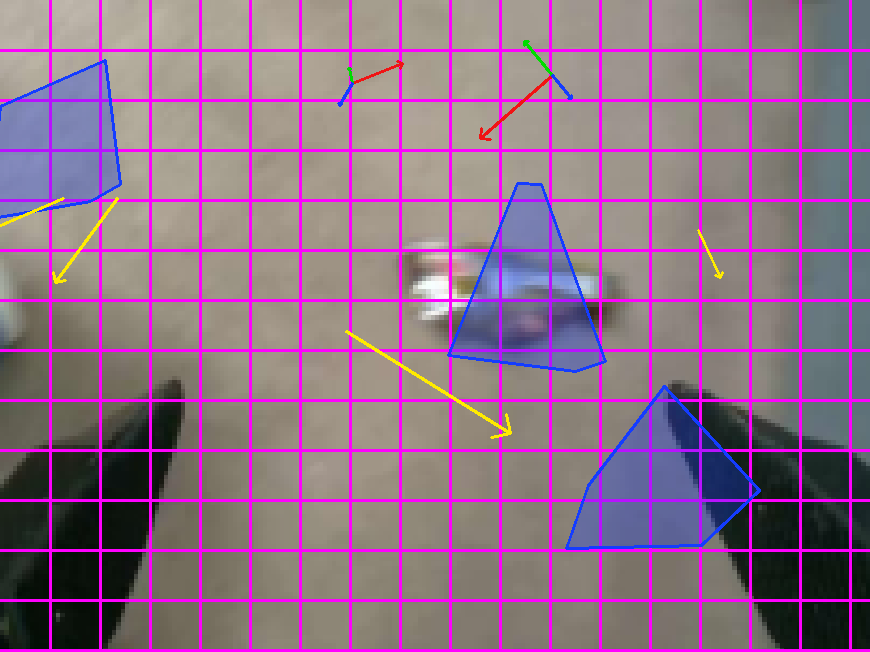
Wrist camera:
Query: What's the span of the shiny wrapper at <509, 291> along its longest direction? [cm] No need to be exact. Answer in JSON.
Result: {"value_cm": 19}
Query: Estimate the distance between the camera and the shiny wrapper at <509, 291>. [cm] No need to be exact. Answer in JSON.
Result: {"value_cm": 52}
